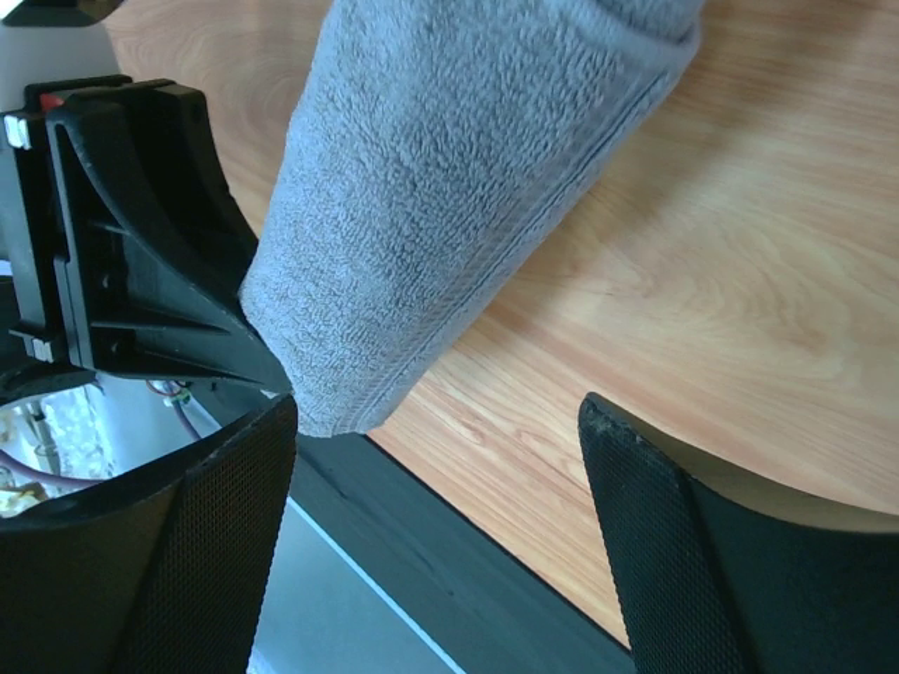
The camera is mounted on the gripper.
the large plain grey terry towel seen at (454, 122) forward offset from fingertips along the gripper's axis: 3.5 centimetres.
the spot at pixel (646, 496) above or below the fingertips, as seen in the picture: Below.
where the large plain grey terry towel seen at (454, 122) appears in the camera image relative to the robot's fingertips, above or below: Above.
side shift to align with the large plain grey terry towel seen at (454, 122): Right 0.4 centimetres.
